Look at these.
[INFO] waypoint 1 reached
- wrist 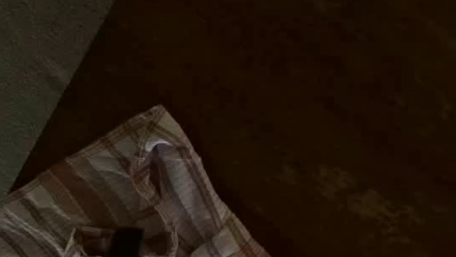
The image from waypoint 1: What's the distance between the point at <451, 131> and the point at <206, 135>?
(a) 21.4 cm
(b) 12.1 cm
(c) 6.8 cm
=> (a) 21.4 cm
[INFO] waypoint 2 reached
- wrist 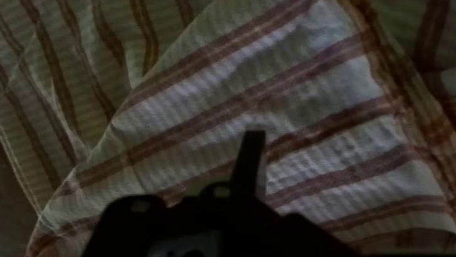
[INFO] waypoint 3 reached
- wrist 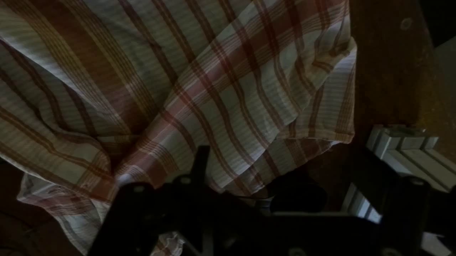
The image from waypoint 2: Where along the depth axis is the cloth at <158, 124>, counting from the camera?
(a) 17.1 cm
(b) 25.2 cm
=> (b) 25.2 cm
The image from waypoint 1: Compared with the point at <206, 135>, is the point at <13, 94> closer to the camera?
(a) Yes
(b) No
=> (b) No
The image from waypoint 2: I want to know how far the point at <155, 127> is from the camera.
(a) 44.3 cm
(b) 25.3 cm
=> (b) 25.3 cm
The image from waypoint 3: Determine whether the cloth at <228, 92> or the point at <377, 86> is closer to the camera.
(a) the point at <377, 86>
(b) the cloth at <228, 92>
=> (b) the cloth at <228, 92>
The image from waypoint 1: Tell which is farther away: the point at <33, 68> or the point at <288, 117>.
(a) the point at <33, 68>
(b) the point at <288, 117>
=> (a) the point at <33, 68>
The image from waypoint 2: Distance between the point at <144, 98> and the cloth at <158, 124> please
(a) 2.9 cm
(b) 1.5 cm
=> (b) 1.5 cm
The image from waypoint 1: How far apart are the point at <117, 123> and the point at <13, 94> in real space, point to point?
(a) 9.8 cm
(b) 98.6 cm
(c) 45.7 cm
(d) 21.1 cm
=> (b) 98.6 cm
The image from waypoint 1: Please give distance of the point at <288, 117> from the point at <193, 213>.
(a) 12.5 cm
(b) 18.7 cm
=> (a) 12.5 cm
